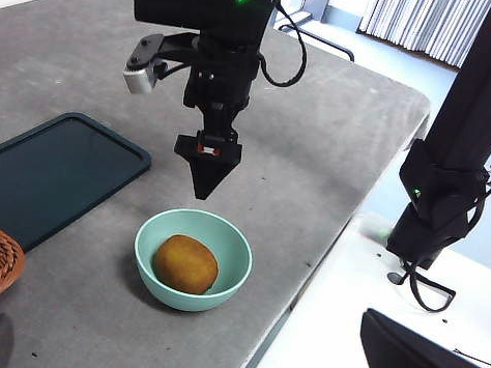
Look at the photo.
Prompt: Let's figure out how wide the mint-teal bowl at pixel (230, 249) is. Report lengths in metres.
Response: ~0.117 metres

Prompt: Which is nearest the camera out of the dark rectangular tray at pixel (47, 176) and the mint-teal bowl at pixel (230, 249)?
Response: the mint-teal bowl

